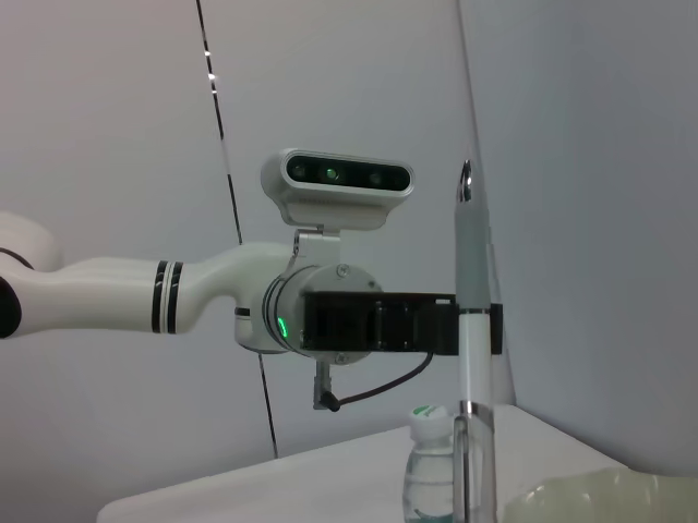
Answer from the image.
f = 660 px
Which is farther away in this picture, the point at <44, 473> or the point at <672, 425>?
point at <44, 473>
How far does the camera sit from the point at <164, 120>? (in mm)
887
What's the range from the camera to the point at <203, 426>? (in mm)
915
